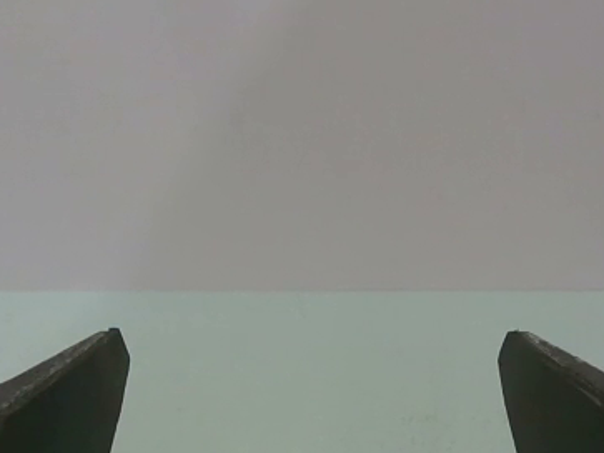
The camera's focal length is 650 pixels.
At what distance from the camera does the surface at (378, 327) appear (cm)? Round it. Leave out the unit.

73

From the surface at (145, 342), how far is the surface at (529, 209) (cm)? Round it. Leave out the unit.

47

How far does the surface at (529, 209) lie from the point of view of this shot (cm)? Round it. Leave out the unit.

72

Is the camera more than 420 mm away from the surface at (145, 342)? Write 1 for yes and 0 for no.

1

